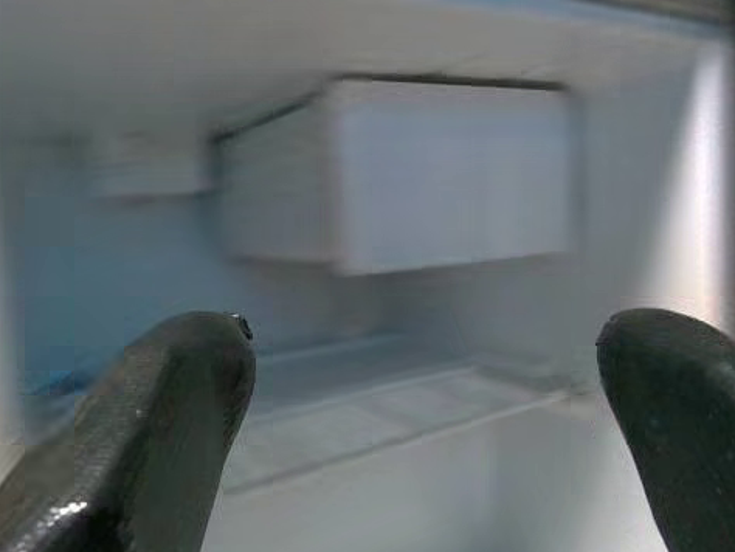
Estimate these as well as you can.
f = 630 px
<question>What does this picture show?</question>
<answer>It shows a blurry view into what looks like the pale interior of a fridge or freezer, with two dark gripper fingers in the foreground.</answer>
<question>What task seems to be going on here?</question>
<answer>Possibly reaching into a fridge or freezer</answer>
<question>Give me the difference in range between the spot at (518, 183) and the spot at (593, 14), the first being farther.</question>
<answer>6.5 cm.</answer>
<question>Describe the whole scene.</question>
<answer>Two dark gripper fingers reach in from the lower left and lower right, held wide apart. Beyond them is a blurry, pale interior that looks like a fridge or freezer, with a white box-shaped compartment in the upper part and a light shelf or ledge below it. Bright light falls along the right side, while the left side has a bluish tint.</answer>
